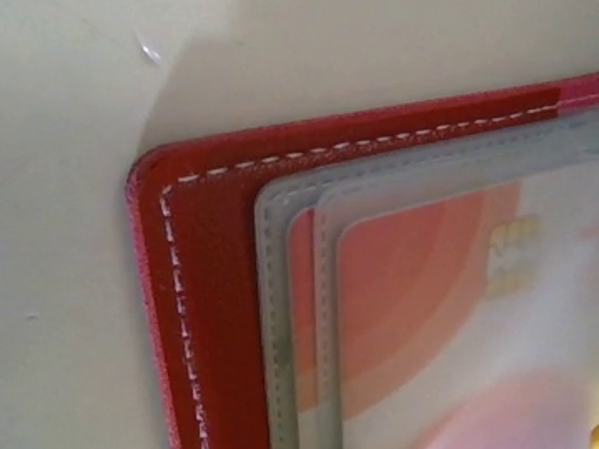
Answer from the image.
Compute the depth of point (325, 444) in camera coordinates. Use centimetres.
8.5
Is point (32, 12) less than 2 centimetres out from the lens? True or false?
False.
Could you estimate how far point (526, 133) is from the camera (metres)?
0.086
